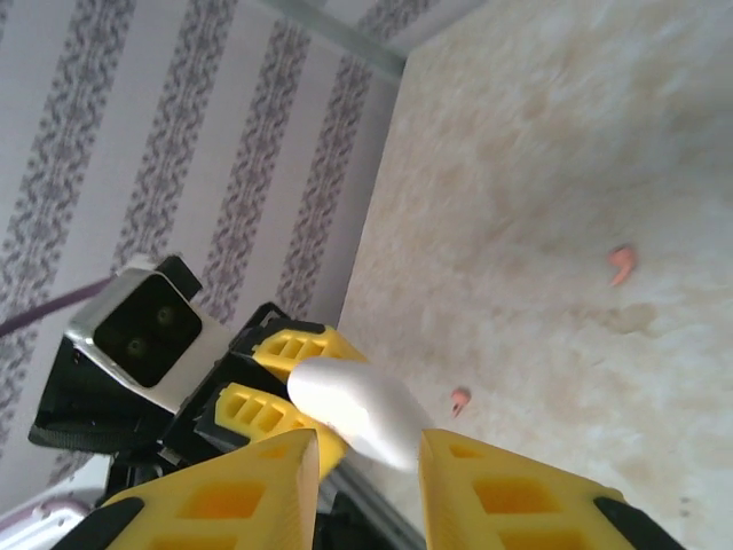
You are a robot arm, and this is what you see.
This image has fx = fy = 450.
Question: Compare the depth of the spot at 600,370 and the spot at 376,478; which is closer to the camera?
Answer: spot at 600,370

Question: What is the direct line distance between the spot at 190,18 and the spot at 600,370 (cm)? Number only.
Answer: 76.6

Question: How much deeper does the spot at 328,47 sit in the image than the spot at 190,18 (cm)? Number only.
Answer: 11.4

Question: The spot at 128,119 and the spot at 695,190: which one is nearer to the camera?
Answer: spot at 695,190

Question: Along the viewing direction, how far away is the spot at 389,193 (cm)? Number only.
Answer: 76.2

